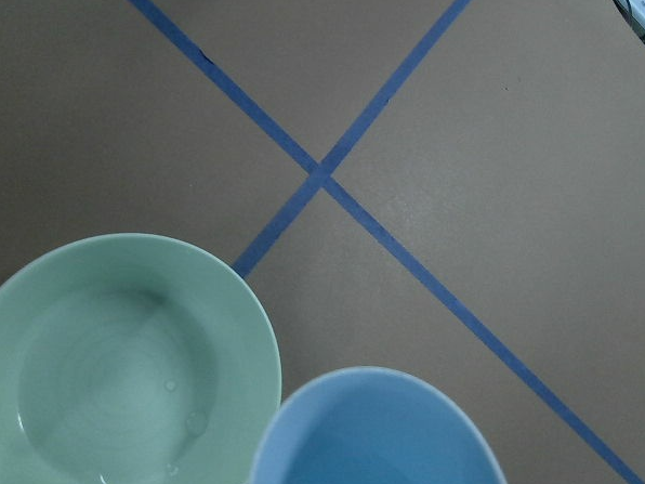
1. What depth would a depth sensor at the camera report for the surface at (286, 242)? Roughly is fine.
0.29 meters
2. Please give distance of the surface at (496, 155) from the surface at (643, 354). Roughly is fine.
0.20 meters
3. What's nearer the camera in this picture, the surface at (496, 155) or the surface at (563, 35)?
the surface at (496, 155)
